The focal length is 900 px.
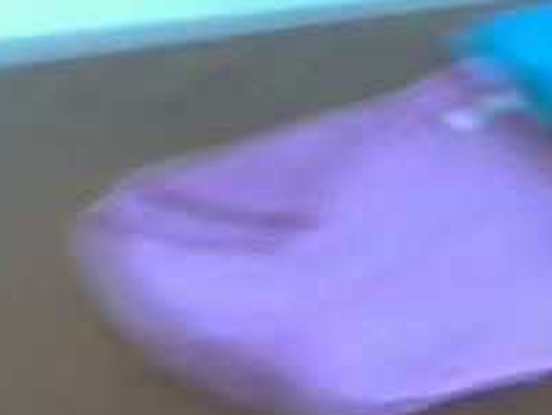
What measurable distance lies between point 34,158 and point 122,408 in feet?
0.702

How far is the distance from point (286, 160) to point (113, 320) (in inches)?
7.09

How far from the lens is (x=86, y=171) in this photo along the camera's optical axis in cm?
53.0

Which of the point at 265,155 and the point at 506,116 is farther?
the point at 506,116

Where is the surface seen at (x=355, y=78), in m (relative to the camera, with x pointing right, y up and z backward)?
(0.064, 0.102, -0.697)

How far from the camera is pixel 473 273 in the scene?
47.2 centimetres

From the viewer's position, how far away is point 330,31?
0.784 metres

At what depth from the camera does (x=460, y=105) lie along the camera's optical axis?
0.662m

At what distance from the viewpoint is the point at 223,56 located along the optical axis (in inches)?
27.75

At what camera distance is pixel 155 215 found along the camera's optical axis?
48.5 cm

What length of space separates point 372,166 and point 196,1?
0.290 metres

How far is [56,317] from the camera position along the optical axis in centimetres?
41.5

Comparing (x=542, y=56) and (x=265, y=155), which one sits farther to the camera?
(x=542, y=56)

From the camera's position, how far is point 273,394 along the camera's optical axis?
0.384 metres

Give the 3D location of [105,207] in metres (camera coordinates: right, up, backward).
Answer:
(-0.092, 0.000, -0.494)

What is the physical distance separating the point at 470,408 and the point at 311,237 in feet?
0.440

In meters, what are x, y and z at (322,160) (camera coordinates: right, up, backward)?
(0.030, 0.030, -0.561)

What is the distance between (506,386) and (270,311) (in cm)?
11.4

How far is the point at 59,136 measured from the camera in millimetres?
563

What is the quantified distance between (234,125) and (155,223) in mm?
145

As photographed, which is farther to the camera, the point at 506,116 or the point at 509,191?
the point at 506,116
